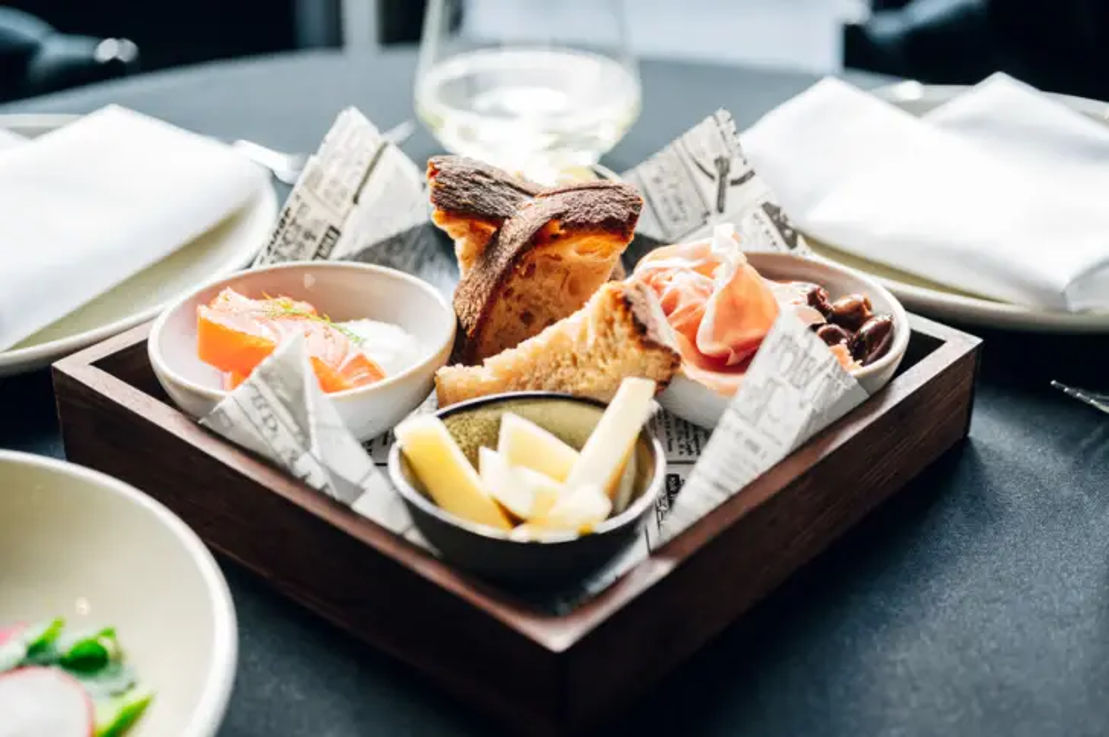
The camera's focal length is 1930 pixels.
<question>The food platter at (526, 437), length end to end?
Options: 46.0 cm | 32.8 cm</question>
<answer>32.8 cm</answer>
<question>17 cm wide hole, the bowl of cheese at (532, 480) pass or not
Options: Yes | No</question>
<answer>Yes</answer>
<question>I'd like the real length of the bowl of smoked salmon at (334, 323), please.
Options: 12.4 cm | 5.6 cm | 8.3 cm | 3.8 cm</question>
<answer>12.4 cm</answer>
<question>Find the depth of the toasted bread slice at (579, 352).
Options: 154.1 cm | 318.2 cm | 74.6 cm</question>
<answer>74.6 cm</answer>
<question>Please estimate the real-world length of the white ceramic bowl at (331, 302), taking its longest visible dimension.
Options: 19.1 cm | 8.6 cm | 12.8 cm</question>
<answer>12.8 cm</answer>
